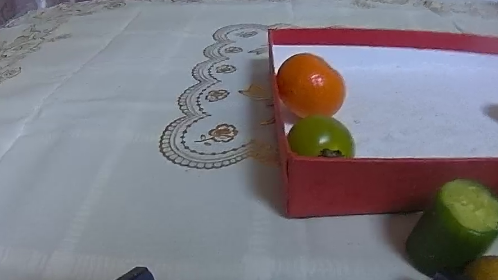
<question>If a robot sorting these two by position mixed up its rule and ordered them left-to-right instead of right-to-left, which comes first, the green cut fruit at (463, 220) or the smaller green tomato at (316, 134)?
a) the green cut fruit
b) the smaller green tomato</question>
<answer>b) the smaller green tomato</answer>
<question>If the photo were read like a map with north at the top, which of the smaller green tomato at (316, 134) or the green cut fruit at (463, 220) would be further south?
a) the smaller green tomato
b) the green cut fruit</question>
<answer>b) the green cut fruit</answer>
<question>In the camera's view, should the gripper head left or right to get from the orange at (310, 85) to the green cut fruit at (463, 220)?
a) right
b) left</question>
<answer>a) right</answer>
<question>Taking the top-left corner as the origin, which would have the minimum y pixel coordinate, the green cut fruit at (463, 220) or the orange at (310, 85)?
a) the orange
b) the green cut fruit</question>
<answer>a) the orange</answer>
